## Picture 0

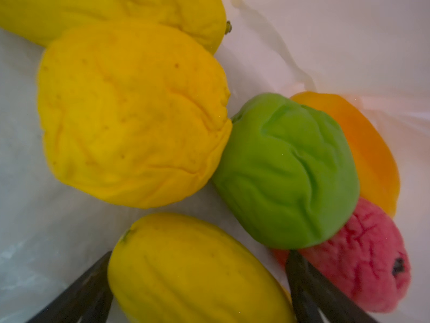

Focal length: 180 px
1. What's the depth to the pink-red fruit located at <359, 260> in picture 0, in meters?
About 0.099 m.
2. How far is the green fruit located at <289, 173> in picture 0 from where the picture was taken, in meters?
About 0.075 m.
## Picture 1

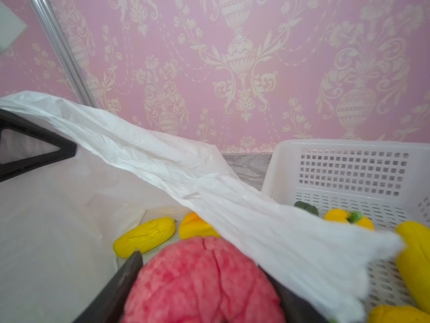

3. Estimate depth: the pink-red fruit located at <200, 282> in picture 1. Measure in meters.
About 0.064 m.
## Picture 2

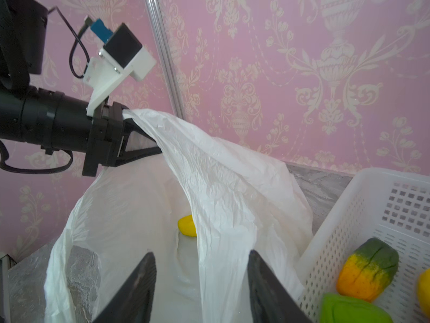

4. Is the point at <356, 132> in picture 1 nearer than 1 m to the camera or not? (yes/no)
Yes.
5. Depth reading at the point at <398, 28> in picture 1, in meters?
About 0.404 m.
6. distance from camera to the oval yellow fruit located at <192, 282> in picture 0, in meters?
About 0.067 m.
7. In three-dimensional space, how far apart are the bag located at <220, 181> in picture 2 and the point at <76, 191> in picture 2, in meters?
About 0.610 m.
